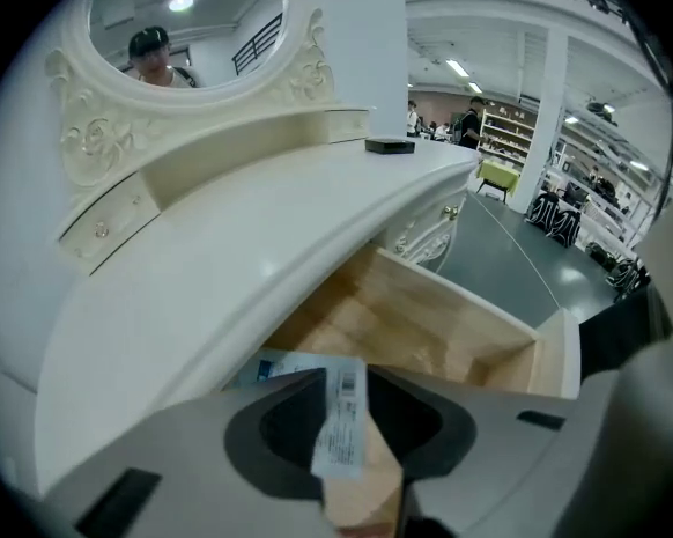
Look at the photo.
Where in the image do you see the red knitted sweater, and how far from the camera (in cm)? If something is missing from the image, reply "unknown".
unknown
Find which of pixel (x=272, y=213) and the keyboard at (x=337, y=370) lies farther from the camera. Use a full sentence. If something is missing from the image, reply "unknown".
unknown
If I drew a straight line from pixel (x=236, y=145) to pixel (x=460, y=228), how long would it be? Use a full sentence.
The segment joining pixel (x=236, y=145) and pixel (x=460, y=228) has a length of 160.8 centimetres.
